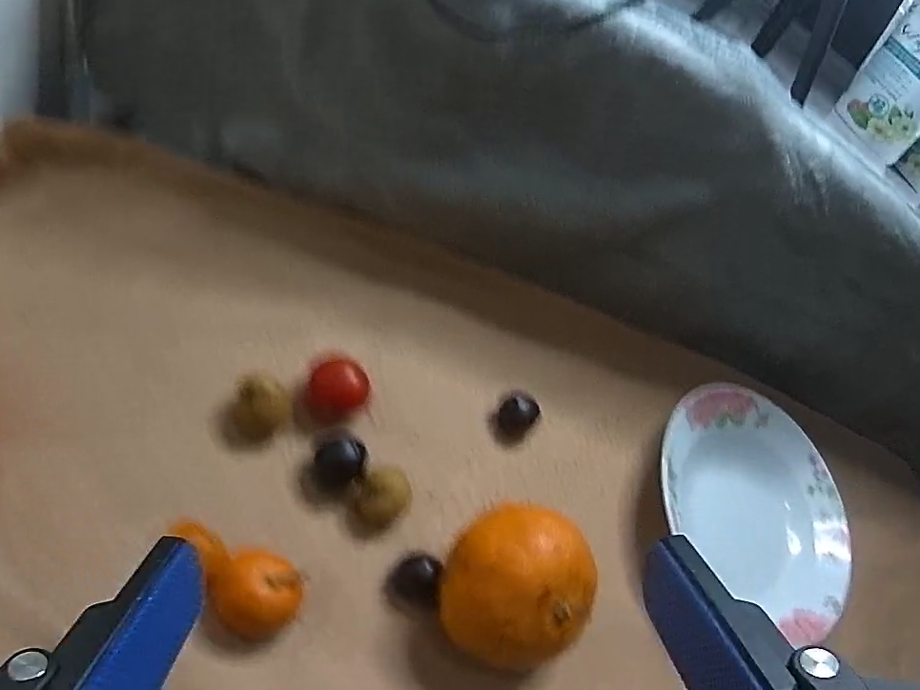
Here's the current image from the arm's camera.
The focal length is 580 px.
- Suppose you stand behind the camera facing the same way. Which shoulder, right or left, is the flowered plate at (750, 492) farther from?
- Left
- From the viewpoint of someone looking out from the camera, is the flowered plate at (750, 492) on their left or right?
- Right
